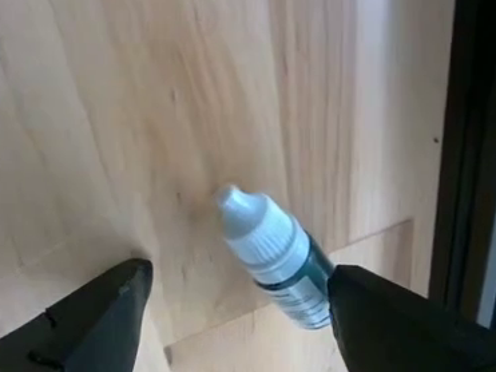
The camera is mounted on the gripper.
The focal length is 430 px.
(1) What's the left-right and up-down distance between where the gripper is pointing and the black frame rail @ <495, 131>?
Solution: right: 65 mm, up: 35 mm
(2) How far ahead along the tool axis is the black frame rail @ <495, 131> from the TCP?
Solution: 12 mm
(3) Lining up with the food coloring bottle @ <281, 261> — what's the left/right and up/down move for the gripper?
Solution: right: 8 mm, up: 11 mm
